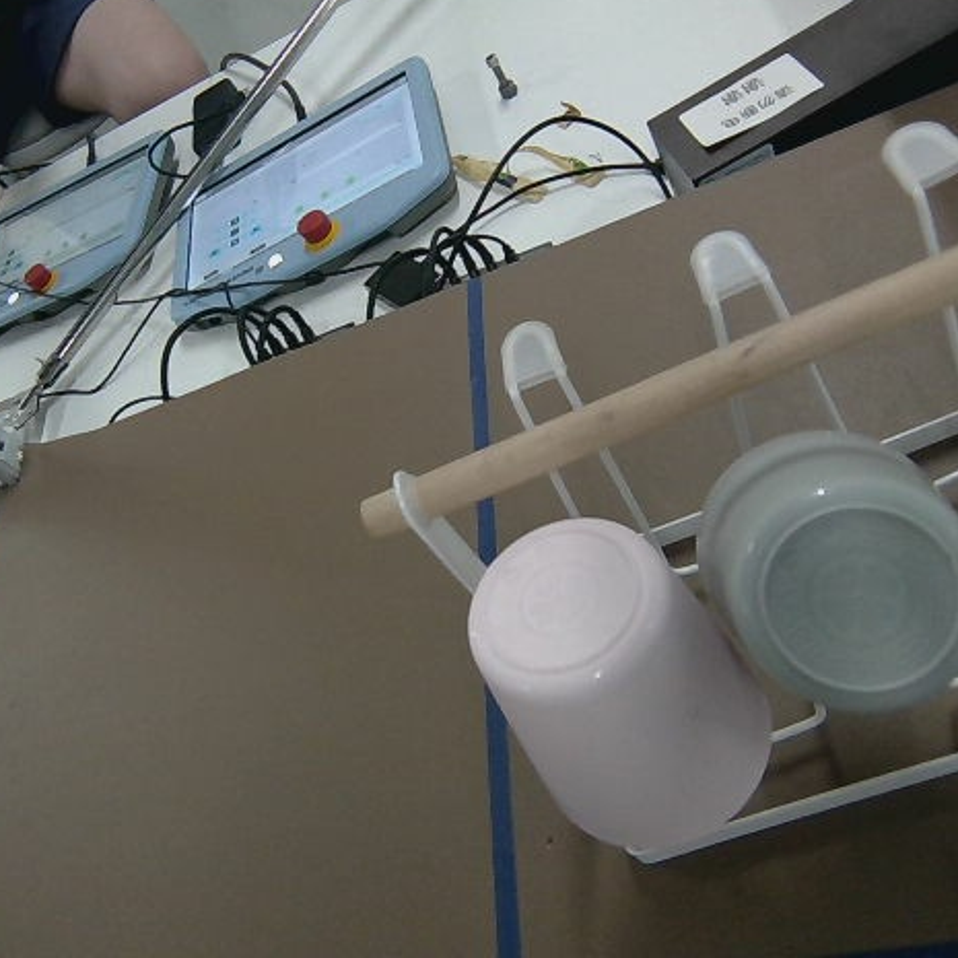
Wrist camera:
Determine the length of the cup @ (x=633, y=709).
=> It measures roughly 102mm.
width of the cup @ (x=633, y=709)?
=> Something like 62mm.
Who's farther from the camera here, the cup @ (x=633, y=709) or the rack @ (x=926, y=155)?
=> The rack is farther.
